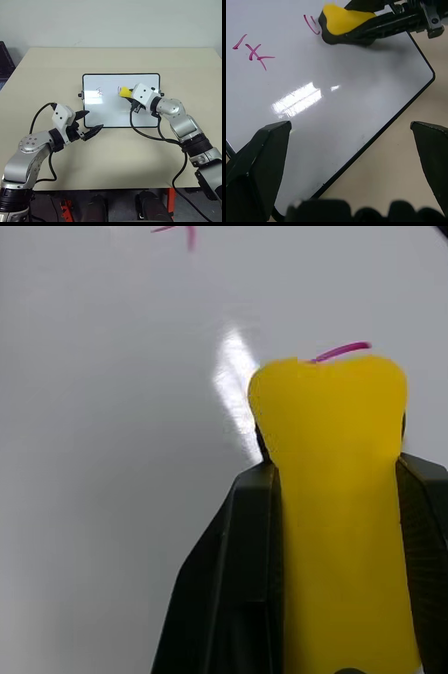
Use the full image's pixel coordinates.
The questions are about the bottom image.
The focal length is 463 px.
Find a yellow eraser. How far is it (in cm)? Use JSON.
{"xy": [335, 505], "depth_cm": 9.0}
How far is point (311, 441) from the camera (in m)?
0.10
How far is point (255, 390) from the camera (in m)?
0.10
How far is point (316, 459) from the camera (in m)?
0.09
